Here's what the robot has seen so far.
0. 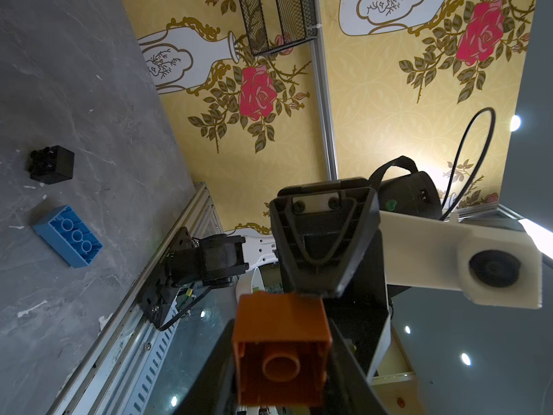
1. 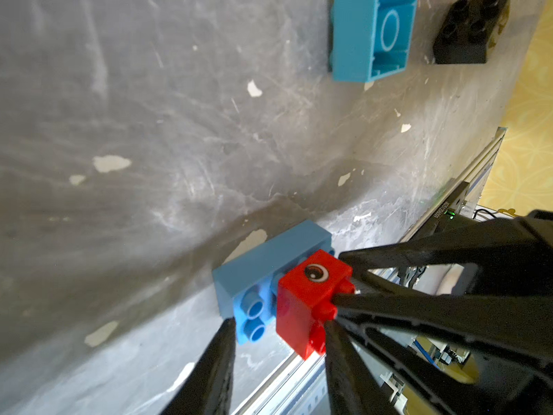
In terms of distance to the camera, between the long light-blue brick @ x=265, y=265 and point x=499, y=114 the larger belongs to point x=499, y=114.
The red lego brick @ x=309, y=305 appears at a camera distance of 0.10 metres.
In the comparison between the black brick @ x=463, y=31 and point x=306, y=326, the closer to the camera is point x=306, y=326.
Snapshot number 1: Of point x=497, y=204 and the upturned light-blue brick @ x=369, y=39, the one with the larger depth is point x=497, y=204.
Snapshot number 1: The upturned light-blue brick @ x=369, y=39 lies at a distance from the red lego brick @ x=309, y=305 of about 0.10 metres.
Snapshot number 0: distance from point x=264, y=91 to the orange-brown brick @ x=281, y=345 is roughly 0.65 metres
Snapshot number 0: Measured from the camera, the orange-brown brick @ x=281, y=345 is 0.08 metres away.
